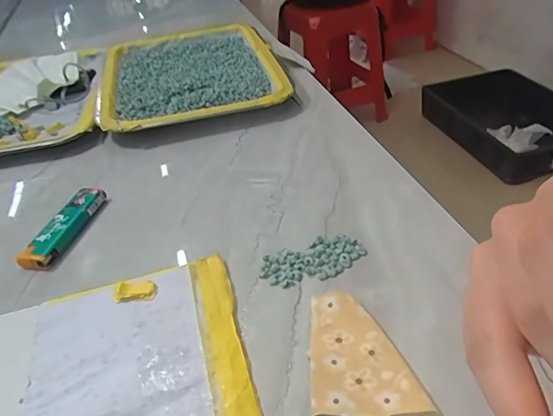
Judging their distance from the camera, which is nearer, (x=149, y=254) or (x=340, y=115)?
(x=149, y=254)

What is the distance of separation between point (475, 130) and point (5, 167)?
6.002ft

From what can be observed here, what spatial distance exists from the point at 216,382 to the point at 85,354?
2.94 inches

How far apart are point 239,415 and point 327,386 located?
1.68 inches

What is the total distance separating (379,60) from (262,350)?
6.936ft

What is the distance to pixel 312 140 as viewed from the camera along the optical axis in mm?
414

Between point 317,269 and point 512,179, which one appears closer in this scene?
point 317,269

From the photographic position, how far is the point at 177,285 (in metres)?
0.279

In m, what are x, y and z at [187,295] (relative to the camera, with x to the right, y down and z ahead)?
(-0.051, 0.050, 0.271)

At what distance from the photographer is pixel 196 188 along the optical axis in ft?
1.219

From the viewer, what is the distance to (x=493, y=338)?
145 mm

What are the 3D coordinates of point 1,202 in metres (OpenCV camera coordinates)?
(-0.226, -0.004, 0.388)

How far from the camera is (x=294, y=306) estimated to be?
0.867ft

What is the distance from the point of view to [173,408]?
0.218 metres

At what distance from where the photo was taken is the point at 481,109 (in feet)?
6.474

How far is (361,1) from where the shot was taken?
207.6 centimetres

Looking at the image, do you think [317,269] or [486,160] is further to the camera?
[486,160]

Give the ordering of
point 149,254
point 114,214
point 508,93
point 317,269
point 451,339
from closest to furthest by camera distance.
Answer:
point 451,339, point 317,269, point 149,254, point 114,214, point 508,93

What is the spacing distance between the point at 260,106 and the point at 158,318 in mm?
240

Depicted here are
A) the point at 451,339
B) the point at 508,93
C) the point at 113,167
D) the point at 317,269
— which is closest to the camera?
the point at 451,339

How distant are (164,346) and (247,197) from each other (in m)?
0.138

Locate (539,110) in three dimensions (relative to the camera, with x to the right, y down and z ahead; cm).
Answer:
(102.2, -38.0, 182.7)

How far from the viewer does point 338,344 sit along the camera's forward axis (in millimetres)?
239
